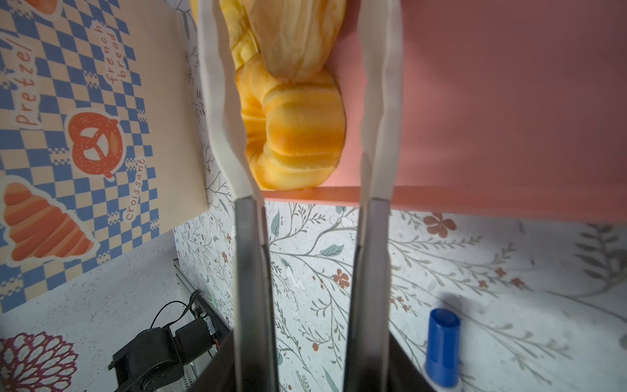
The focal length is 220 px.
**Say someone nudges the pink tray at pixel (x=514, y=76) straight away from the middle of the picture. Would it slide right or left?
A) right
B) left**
A

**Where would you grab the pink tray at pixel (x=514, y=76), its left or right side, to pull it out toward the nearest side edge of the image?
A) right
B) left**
A

